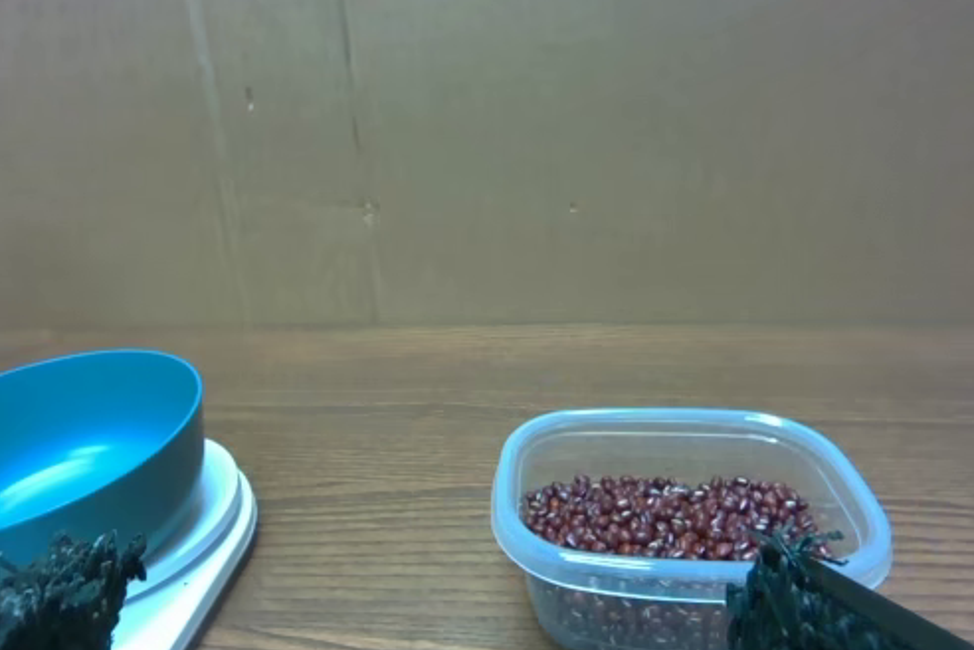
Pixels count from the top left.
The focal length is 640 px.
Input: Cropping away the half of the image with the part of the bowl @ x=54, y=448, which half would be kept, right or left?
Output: right
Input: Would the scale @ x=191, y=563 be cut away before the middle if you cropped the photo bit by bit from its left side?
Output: yes
